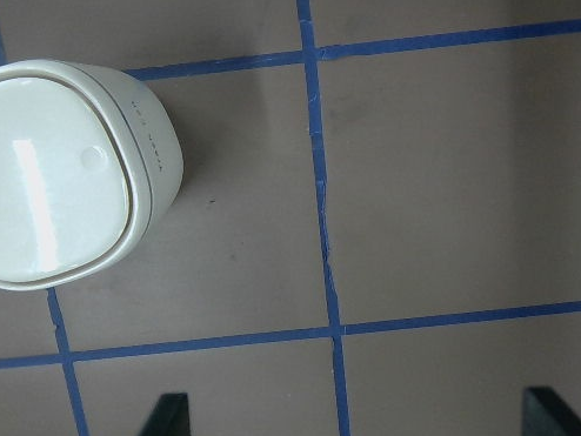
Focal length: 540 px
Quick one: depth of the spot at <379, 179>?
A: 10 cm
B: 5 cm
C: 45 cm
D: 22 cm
C
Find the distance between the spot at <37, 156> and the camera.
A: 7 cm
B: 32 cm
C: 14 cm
B
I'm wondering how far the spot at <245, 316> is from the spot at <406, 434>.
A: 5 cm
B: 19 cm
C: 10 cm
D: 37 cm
B
